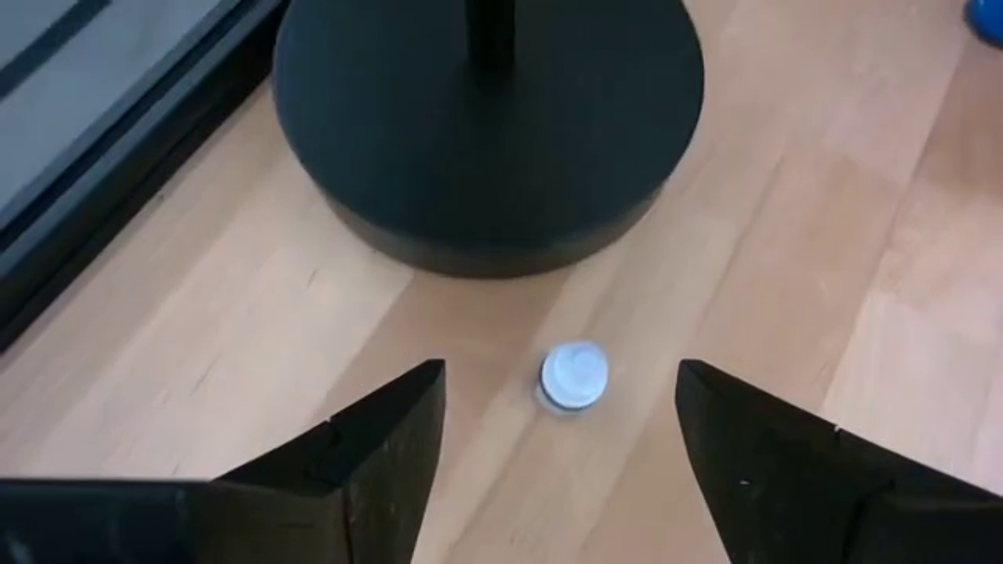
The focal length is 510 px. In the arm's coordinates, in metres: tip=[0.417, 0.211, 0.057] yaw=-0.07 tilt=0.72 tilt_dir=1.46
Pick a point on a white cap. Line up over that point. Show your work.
White cap: pixel (575, 367)
Where the gripper would land: (529, 412)
Gap right in the picture ≈ 0.010 m
Gap up in the picture ≈ 0.008 m
Picture right, in the arm's axes = (cos(yaw), sin(yaw)) = (cos(-0.07), sin(-0.07)) = (0.998, -0.070)
Picture up, in the arm's axes = (-sin(yaw), cos(yaw)) = (0.070, 0.998)
Move = gap right × picture right + gap up × picture up = 0.010 × (0.998, -0.070) + 0.008 × (0.070, 0.998) = (0.011, 0.007) m
New position = tip + move = (0.417, 0.211) + (0.011, 0.007) = (0.428, 0.218) m
Length of the move = √(0.011² + 0.007²) = 0.013 m
Already lined up (within 0.02 m)? 0.013 < 0.02, so yes
